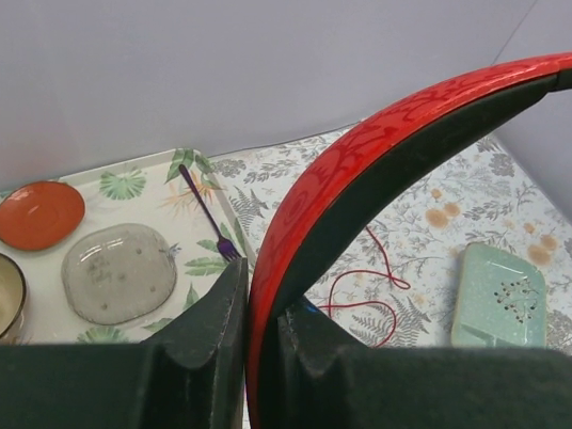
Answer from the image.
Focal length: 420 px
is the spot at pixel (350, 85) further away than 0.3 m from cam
yes

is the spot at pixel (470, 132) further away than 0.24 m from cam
no

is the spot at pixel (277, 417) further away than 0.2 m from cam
no

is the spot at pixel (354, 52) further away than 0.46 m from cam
yes

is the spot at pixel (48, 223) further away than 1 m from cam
no

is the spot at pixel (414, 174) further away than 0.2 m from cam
no

